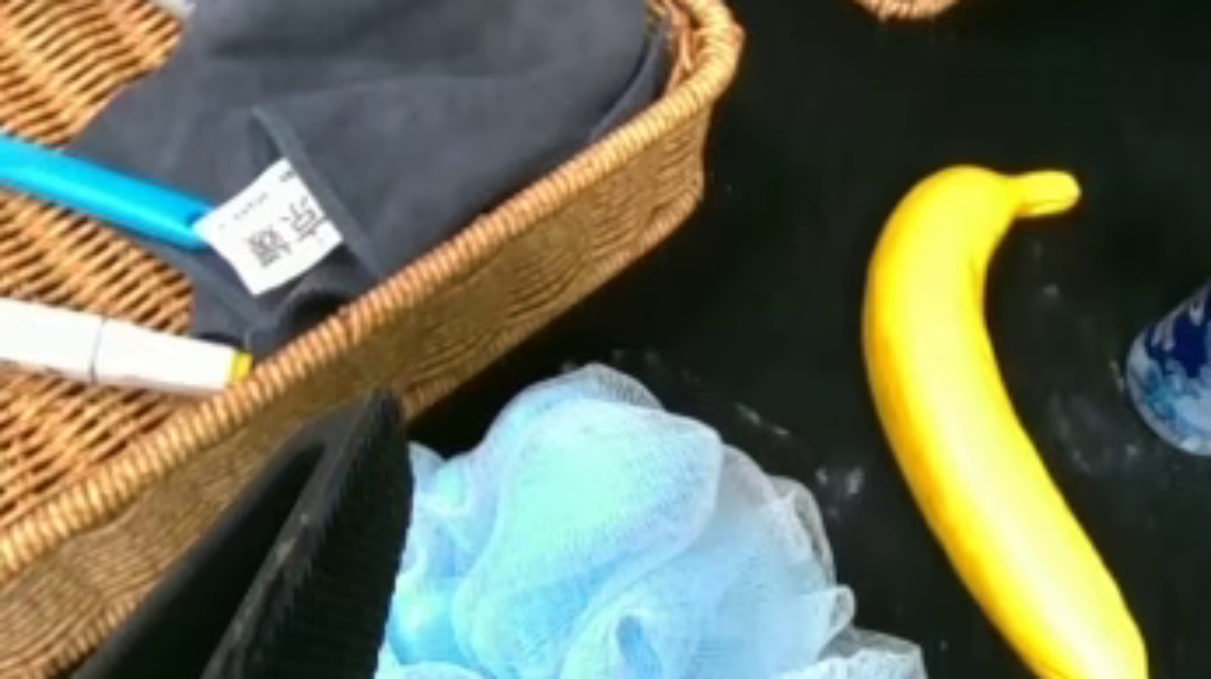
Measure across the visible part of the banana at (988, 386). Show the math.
True size ≈ 15.6 cm
Edge pixels: (956, 168), (1030, 670)
Size in pixels = √((1030 − 956)² + (670 − 168)²) = 507 px
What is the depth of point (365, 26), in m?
0.31
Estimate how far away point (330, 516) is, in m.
0.10
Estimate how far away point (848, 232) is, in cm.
37.4
